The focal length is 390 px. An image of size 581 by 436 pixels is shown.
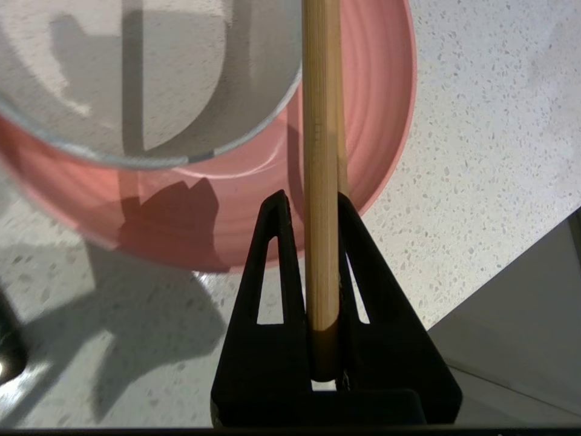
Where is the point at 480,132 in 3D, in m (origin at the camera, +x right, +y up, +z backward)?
(0.124, 0.056, -0.267)

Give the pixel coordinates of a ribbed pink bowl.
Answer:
(254, 200)

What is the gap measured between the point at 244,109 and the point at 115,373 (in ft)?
0.40

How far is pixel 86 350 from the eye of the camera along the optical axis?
0.489ft

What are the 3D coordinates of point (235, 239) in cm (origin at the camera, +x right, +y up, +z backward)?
(-2.5, -0.9, -17.2)

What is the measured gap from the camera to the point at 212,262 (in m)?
0.16

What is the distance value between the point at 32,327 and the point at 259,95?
0.426 feet

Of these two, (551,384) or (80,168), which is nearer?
(80,168)

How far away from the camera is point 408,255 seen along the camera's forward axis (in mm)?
233

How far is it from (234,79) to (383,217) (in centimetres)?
10.9

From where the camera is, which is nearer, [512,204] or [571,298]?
[512,204]

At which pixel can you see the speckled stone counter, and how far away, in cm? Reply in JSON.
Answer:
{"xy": [485, 121], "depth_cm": 26.9}

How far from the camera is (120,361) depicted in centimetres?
15.6

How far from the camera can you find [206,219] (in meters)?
0.17

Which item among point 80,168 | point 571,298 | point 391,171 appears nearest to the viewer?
point 80,168

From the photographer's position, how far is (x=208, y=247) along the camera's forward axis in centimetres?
16.4

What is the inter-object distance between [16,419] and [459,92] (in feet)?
0.94

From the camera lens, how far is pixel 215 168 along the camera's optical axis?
17.5 cm

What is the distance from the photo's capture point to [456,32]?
255 millimetres
